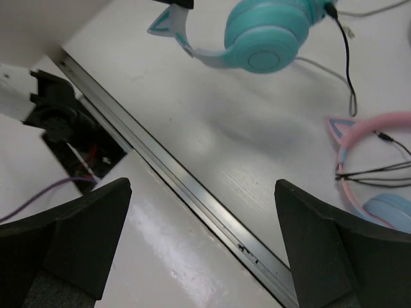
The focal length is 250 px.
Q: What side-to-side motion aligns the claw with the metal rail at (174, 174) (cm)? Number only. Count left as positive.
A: +5.9
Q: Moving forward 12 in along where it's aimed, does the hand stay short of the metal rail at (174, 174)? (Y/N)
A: N
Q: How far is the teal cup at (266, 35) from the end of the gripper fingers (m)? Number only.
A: 0.170
